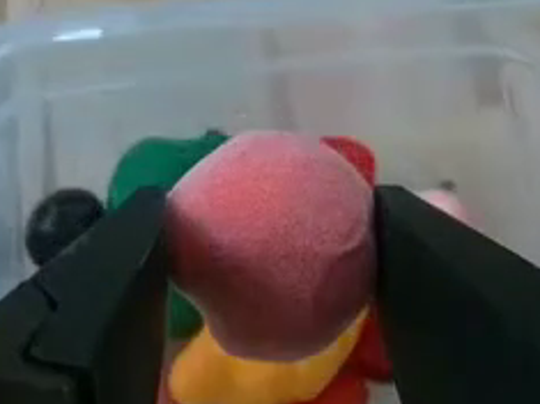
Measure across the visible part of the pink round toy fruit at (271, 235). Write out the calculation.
Actual span: about 3.1 cm
Opposite edges: (271, 131), (271, 359)
Apparent span = 359 - 131 = 228 px
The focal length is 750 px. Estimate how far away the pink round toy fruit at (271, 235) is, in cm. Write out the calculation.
Depth = focal length * actual span / apparent span = 750 * 3.1 / 228 = 10.2 cm
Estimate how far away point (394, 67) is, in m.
0.270
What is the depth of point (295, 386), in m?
0.189
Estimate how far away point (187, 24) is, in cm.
16.9
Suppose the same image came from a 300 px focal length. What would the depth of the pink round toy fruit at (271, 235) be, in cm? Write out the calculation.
Depth = focal length * actual span / apparent span = 300 * 3.1 / 228 = 4.1 cm
